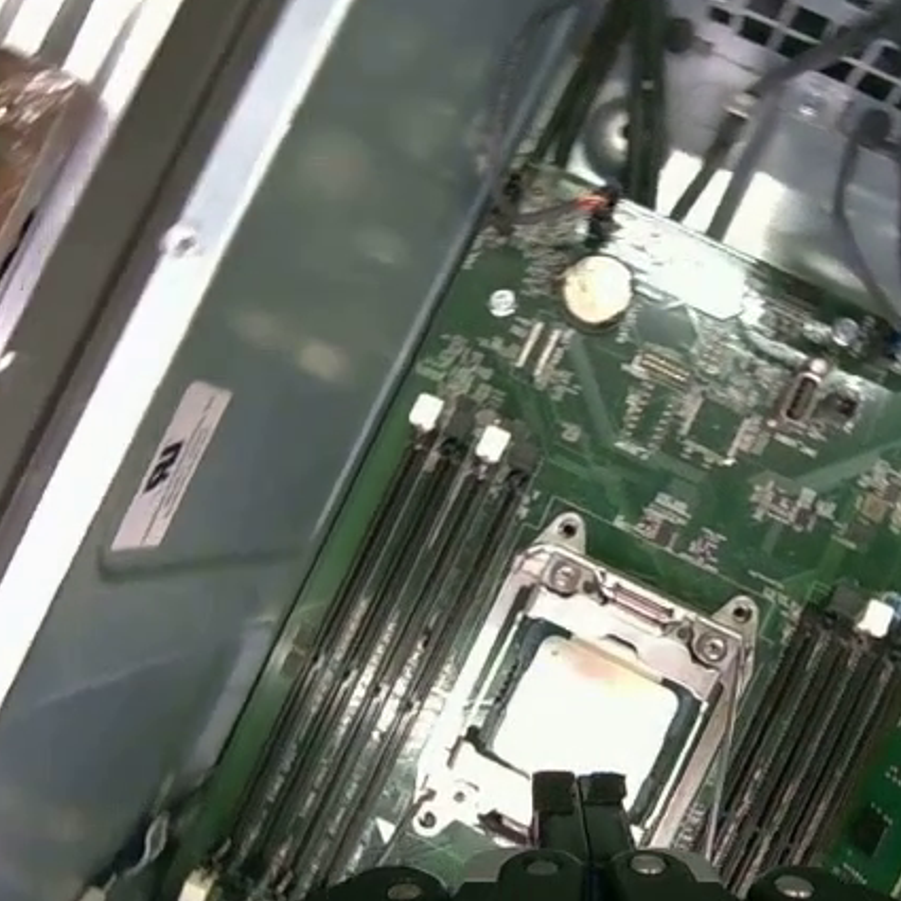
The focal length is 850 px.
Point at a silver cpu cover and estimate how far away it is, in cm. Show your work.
Pixel: (590, 677)
Edge pixels: (470, 662), (706, 768)
Apparent size = √((706 − 470)² + (768 − 662)²) = 259 px
Real size ≈ 7.4 cm
Distance = focal length × real size ÷ apparent size = 850 × 7.4 ÷ 259 = 24.3 cm
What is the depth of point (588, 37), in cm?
26.5
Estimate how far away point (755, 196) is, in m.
0.26
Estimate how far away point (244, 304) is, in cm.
13.7
